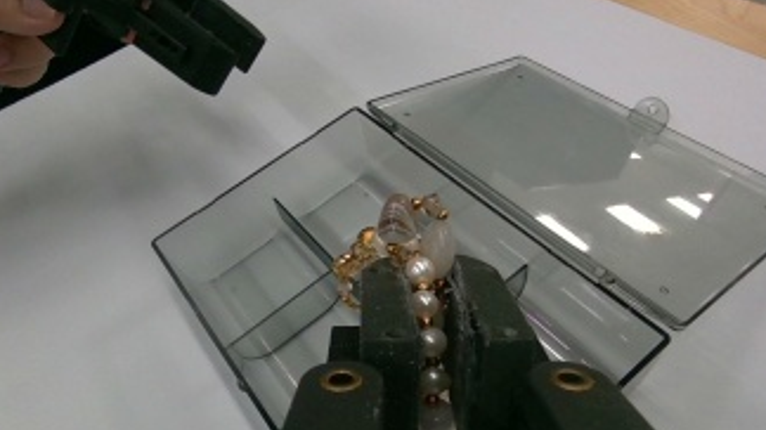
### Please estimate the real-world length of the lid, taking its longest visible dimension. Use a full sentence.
At its longest, the lid measures roughly 20.1 centimetres.

